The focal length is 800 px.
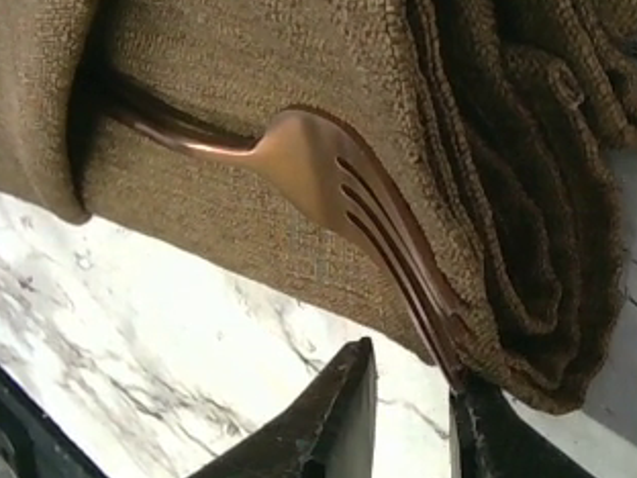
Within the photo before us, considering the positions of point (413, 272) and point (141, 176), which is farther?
point (141, 176)

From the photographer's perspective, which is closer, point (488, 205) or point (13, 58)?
point (488, 205)

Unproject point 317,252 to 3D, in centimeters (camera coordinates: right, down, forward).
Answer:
(0.0, 0.2, 14.6)

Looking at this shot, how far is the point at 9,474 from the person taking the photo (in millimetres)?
416

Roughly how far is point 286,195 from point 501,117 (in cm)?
4.3

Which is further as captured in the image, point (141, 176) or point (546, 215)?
point (141, 176)

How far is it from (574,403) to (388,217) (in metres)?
0.04

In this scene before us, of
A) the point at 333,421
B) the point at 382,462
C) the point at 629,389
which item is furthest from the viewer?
the point at 382,462

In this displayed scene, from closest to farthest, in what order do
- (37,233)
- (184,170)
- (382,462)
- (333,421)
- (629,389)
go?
1. (333,421)
2. (629,389)
3. (184,170)
4. (382,462)
5. (37,233)

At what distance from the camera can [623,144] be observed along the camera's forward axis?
0.11 meters

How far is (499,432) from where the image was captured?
0.10m

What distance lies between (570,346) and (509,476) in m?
0.05

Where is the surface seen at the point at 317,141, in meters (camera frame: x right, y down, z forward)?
(0.000, -0.015, 0.127)

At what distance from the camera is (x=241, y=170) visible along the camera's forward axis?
14.9cm

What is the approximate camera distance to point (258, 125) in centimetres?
14.1

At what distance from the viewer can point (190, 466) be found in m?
0.28

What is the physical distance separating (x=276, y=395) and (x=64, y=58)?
0.10m

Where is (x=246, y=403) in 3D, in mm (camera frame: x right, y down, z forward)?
(-20, 47, 235)

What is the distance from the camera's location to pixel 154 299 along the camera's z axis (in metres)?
0.25

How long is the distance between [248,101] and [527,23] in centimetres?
5.2

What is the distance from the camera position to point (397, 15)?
0.320ft

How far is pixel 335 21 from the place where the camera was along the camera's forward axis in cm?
10.7

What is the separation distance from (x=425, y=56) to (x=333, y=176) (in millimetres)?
30
